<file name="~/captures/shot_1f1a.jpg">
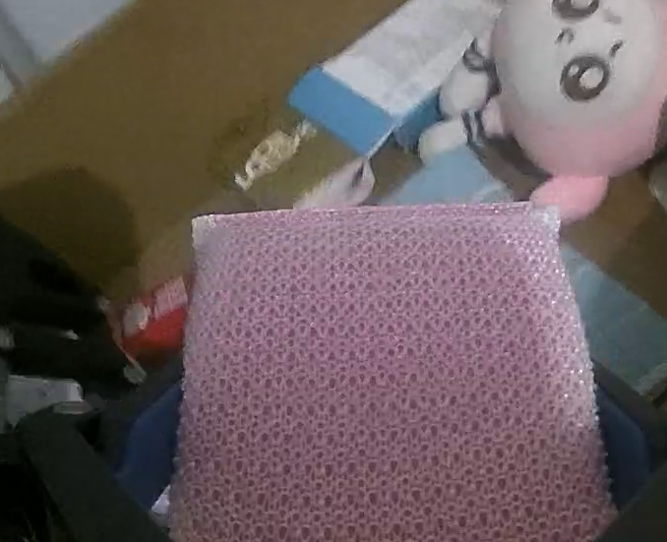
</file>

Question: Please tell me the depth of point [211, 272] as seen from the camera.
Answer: 12.2 cm

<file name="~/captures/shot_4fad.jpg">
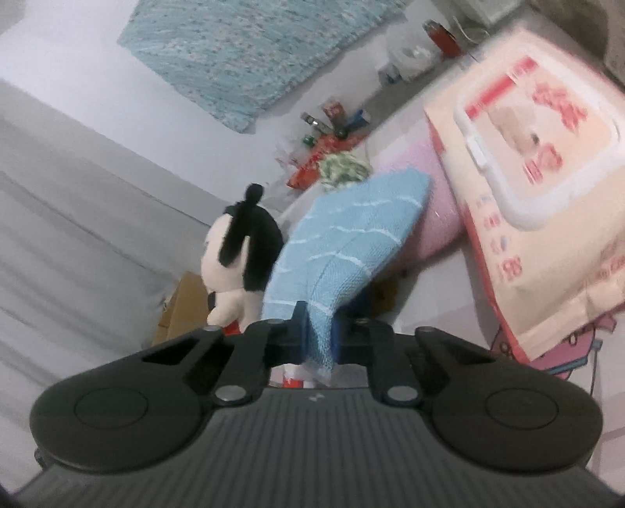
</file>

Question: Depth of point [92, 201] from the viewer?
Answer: 124.5 cm

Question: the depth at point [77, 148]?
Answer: 117.0 cm

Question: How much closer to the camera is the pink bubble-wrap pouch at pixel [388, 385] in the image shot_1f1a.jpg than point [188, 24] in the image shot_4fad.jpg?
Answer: 104.9 cm

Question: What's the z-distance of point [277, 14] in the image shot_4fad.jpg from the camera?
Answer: 113.7 cm

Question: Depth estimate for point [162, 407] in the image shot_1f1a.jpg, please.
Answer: 11.2 cm

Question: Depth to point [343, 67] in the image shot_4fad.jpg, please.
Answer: 137.2 cm

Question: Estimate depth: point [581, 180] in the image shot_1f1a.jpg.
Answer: 32.3 cm

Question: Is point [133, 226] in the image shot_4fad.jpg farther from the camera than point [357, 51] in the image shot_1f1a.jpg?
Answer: Yes

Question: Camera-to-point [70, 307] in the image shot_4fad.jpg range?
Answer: 108.5 cm

